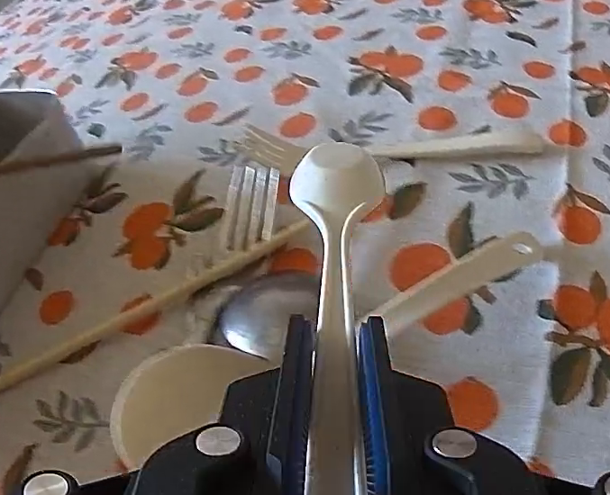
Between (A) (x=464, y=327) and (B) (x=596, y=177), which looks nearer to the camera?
(A) (x=464, y=327)

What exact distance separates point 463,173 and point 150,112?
20.9cm

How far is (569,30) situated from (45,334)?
1.187ft

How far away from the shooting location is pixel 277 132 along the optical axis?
304mm

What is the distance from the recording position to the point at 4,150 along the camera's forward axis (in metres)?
0.349

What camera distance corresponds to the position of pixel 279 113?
1.036ft

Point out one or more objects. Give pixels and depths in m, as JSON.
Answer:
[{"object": "white ladle", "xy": [177, 402], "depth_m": 0.174}, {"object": "pale chopstick", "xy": [141, 312], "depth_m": 0.236}, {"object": "white plastic fork", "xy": [393, 150], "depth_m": 0.267}, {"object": "white plastic spoon", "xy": [339, 177], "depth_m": 0.161}, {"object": "metal fork", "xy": [249, 204], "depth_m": 0.269}]

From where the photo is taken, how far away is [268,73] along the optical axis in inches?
13.78

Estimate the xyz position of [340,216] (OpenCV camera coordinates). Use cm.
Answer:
(1.0, -0.9, 15.5)

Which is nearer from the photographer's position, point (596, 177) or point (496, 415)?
point (496, 415)

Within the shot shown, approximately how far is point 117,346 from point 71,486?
16.4 cm

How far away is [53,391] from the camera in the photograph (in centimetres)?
21.8

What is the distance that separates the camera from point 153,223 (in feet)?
0.904

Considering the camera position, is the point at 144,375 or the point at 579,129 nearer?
the point at 144,375

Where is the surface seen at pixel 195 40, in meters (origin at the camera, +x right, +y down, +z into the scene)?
(-0.088, -0.162, 0.410)

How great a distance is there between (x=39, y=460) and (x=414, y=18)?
1.157 ft

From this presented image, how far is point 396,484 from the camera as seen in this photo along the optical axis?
7.7 centimetres

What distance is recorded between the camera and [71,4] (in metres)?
0.570
